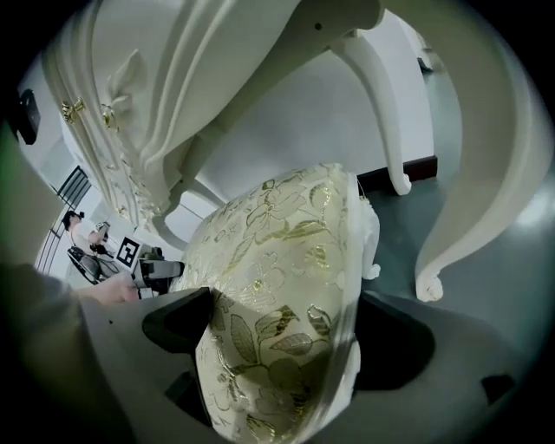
**What distance separates the spot at pixel (189, 232) from the camera? Answer in inches. A rough figure will do.**
55 in

**Judging from the image, how far is the spot at pixel (202, 169) from the spot at pixel (332, 115)? Answer in inches. A rough figure will do.**
27 in

**For this image, is the spot at pixel (392, 285) less than 5.3 in away from the camera? Return a boolean.**
False

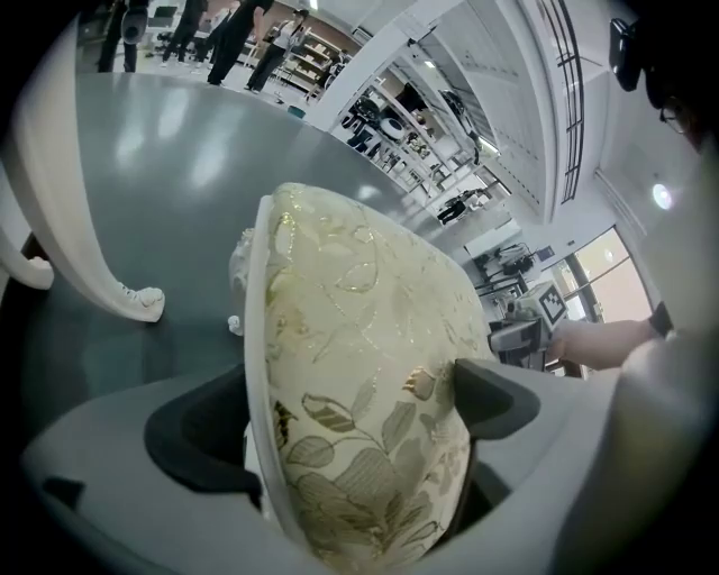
**What distance separates the spot at pixel (493, 256) from the camera? Answer in inches. A rough figure will do.**
169 in

**Judging from the image, how far is the spot at pixel (354, 134) from the spot at pixel (510, 225)? Answer in inches. A rough figure will do.**
205 in

**For this image, is the spot at pixel (471, 221) less than 70 in away from the camera? Return a boolean.**
False

